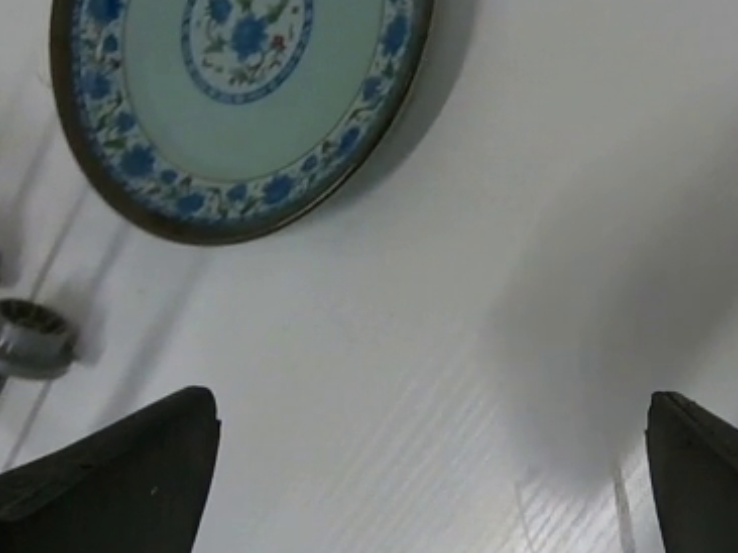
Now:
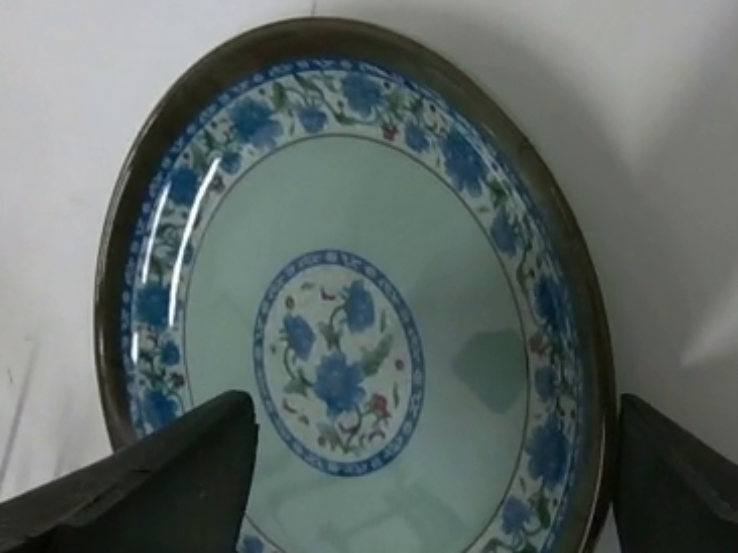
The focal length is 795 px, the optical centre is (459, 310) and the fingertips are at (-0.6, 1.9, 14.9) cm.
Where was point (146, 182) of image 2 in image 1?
out of view
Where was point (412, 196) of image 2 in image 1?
out of view
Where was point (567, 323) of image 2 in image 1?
out of view
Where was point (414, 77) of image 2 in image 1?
out of view
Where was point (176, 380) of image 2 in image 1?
[113, 64]
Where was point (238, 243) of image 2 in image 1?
out of view
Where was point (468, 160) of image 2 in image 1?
out of view
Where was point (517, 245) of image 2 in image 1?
out of view
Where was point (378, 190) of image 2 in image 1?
out of view
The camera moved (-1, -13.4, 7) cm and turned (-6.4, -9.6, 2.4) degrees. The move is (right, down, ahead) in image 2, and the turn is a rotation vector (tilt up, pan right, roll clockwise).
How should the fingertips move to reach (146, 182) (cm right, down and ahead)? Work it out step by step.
Same point in image 1: out of view, so can't triangulate
Depth by eye: about 18.9 cm
Right of the camera = (x - centre x) * depth / focal length = (146 - 459) * 18.9 / 795 = -7.4 cm
Down from the camera = (y - centre y) * depth / focal length = (182 - 310) * 18.9 / 795 = -3.0 cm
From the fingertips = (right, down, depth) - fingertips = (-7.4, -3.0, 18.9) - (-0.6, 1.9, 14.9) = (-6.8, -4.9, 4.0) cm
Between the fingers? no
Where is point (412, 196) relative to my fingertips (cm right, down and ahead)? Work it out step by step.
Same point in image 1: out of view, so can't triangulate
Depth by eye: about 15.9 cm
Right of the camera = (x - centre x) * depth / focal length = (412 - 459) * 15.9 / 795 = -0.9 cm
Down from the camera = (y - centre y) * depth / focal length = (196 - 310) * 15.9 / 795 = -2.3 cm
From the fingertips = (right, down, depth) - fingertips = (-0.9, -2.3, 15.9) - (-0.6, 1.9, 14.9) = (-0.3, -4.2, 1.0) cm
Between the fingers? no
